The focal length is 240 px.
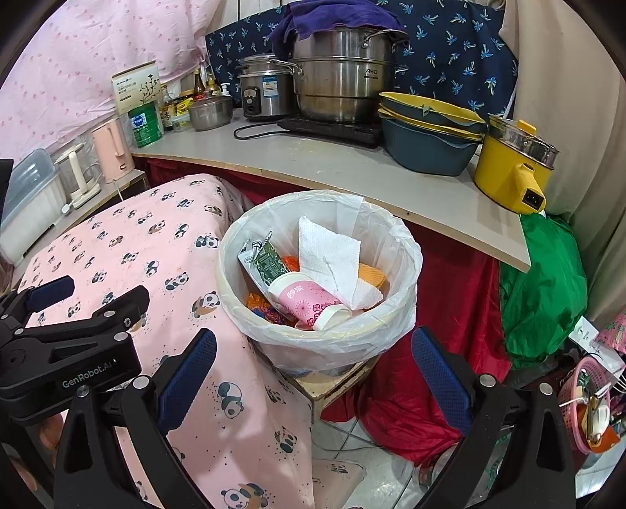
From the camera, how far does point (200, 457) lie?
13.5 centimetres

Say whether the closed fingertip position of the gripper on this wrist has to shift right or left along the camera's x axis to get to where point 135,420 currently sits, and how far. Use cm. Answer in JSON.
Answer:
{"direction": "left", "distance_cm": 5.4}

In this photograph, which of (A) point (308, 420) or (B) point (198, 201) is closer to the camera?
(A) point (308, 420)

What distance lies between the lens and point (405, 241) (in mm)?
291

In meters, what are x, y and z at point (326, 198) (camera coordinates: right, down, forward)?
(0.018, -0.101, 0.372)

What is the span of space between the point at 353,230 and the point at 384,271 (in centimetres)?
8.4

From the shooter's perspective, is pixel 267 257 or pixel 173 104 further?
pixel 173 104

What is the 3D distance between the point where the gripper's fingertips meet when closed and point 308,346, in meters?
0.082

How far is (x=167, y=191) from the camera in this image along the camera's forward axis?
1.481ft

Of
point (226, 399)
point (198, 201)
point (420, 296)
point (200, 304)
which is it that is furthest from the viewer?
point (420, 296)

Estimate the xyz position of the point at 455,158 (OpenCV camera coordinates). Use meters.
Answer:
(0.272, -0.203, 0.382)

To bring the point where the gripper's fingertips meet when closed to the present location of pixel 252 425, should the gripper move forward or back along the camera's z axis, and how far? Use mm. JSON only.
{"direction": "forward", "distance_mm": 34}

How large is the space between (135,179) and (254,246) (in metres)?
0.700

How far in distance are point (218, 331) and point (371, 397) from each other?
0.690 m

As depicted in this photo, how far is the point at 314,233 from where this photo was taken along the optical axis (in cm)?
38.2

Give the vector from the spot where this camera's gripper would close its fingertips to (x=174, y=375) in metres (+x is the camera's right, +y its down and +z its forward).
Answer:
(-0.051, 0.004, -0.059)

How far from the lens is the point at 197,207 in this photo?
0.384 metres

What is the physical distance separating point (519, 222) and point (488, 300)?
0.585 ft

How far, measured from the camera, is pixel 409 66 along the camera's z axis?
59.0 cm

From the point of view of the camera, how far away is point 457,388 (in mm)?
64

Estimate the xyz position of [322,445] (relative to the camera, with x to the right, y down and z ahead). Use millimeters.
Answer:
(27, 656, 697)

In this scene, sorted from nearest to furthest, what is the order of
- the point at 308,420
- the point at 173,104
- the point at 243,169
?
the point at 308,420 < the point at 243,169 < the point at 173,104

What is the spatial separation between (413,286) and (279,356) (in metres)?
0.166

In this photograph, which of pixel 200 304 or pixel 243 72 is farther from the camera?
pixel 243 72

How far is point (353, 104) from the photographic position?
487 mm

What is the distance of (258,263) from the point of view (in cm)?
33.6

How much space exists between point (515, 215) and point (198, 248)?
1.821 feet
